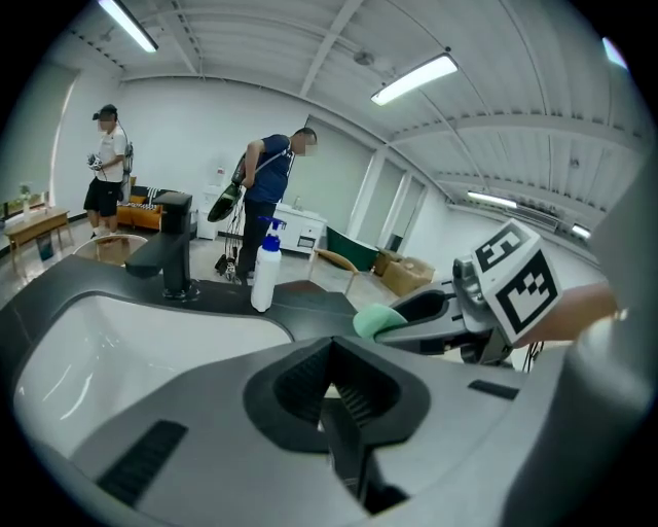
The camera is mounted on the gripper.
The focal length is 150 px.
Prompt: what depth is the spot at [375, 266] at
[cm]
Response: 292 cm or so.

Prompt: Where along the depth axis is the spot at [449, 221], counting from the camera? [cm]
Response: 369 cm from the camera.

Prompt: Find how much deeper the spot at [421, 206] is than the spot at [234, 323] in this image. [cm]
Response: That's about 309 cm.

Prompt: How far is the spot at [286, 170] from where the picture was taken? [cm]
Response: 105 cm.

